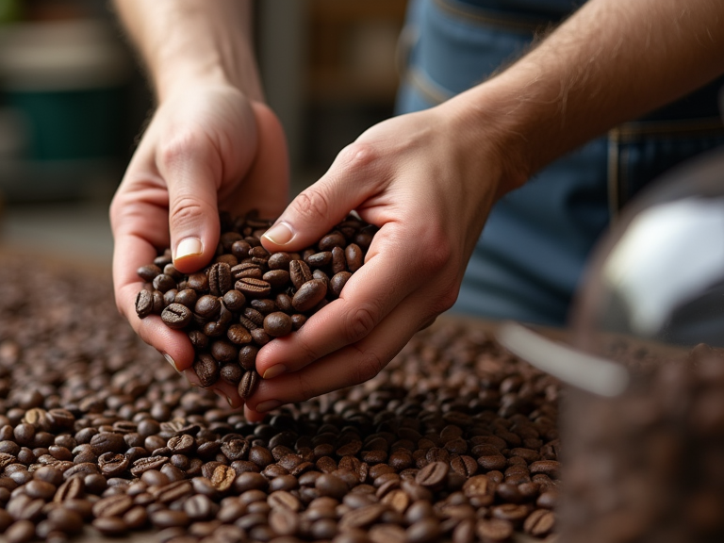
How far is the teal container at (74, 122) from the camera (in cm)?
208.0
